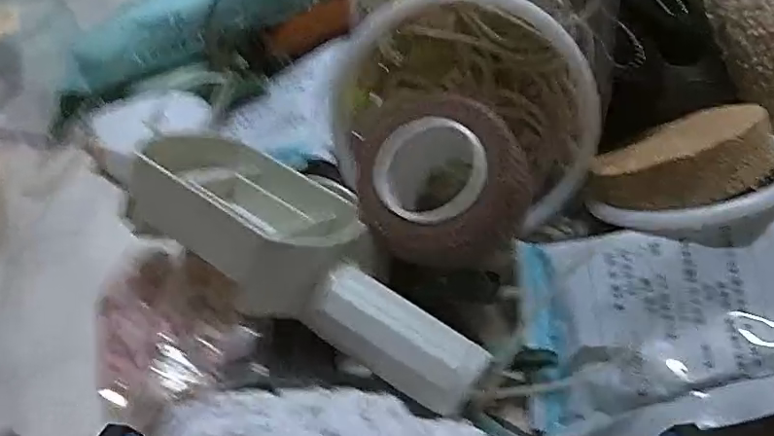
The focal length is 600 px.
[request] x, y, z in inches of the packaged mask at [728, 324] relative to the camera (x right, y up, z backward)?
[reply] (3.6, -0.7, -5.7)
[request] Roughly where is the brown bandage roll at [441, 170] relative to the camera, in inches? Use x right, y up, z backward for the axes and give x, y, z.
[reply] (0.5, 0.9, -6.1)
